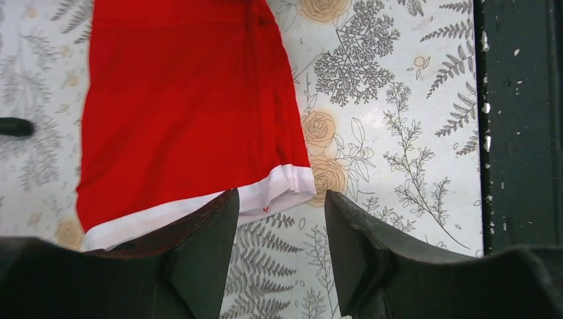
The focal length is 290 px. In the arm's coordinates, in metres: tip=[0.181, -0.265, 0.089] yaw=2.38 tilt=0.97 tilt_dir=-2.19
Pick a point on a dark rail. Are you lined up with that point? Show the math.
Dark rail: at (518, 119)
Going straight down, the gripper lands at: (299, 194)
Offset right in the picture ≈ 0.155 m
Offset up in the picture ≈ 0.053 m
Picture right, in the arm's axes = (cos(yaw), sin(yaw)) = (cos(2.38), sin(2.38)) = (-0.724, 0.690)
Picture up, in the arm's axes = (-sin(yaw), cos(yaw)) = (-0.690, -0.724)
Move = offset right * picture right + offset up * picture up = 0.155 * (-0.724, 0.690) + 0.053 * (-0.690, -0.724) = (-0.149, 0.069) m
Target = tip + move = (0.181, -0.265) + (-0.149, 0.069) = (0.032, -0.196) m
Length of the move = sqrt((-0.149)^2 + 0.069^2) = 0.164 m
Lined up (within 0.02 m)? 0.164 >= 0.02, so no
